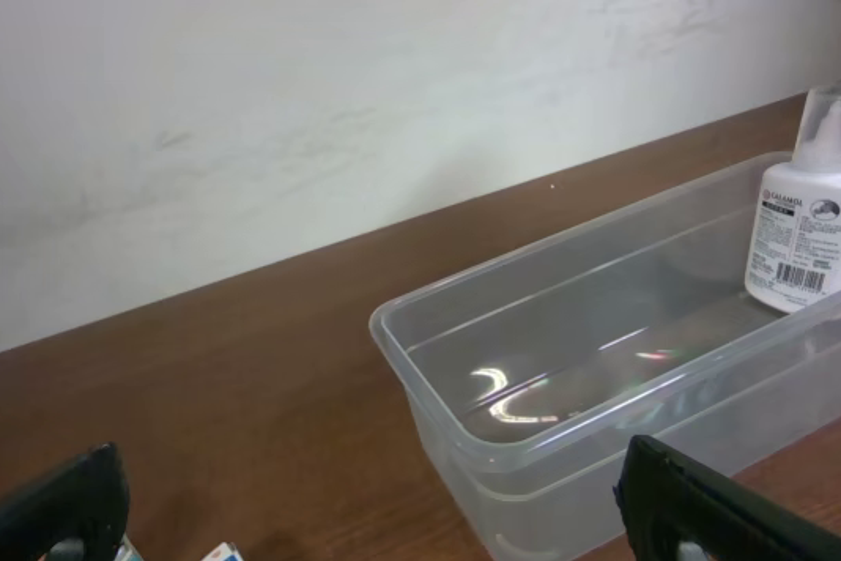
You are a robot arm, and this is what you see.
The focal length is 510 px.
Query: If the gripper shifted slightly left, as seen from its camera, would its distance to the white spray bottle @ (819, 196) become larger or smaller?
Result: Larger.
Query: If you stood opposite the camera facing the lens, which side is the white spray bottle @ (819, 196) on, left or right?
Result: Left.
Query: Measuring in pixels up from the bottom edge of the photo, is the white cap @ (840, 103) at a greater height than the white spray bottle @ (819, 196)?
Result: Yes.
